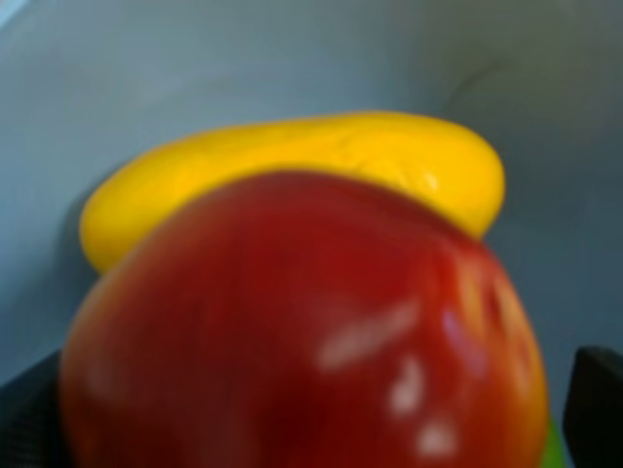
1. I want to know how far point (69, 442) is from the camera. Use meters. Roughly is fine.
I'd say 0.10m.
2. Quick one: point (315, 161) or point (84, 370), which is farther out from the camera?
Probably point (315, 161).
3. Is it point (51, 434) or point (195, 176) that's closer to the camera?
Point (51, 434), by the look of it.
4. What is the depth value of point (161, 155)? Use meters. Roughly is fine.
Looks like 0.16m.
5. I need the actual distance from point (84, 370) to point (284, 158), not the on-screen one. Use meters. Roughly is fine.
~0.08m
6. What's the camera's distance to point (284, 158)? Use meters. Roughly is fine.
That's 0.16m.
